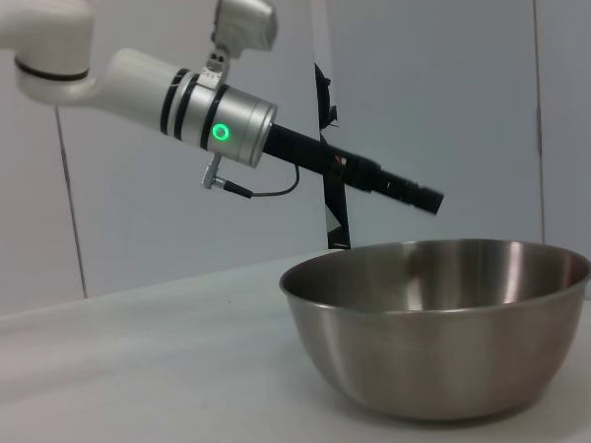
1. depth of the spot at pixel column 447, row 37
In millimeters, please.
713 mm
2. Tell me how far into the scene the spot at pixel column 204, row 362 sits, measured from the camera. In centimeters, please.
54.2 cm
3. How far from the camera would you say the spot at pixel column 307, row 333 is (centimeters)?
40.4 cm
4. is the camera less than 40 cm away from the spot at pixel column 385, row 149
No
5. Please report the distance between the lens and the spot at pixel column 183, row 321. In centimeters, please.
67.7 cm
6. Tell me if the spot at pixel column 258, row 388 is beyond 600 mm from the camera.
No
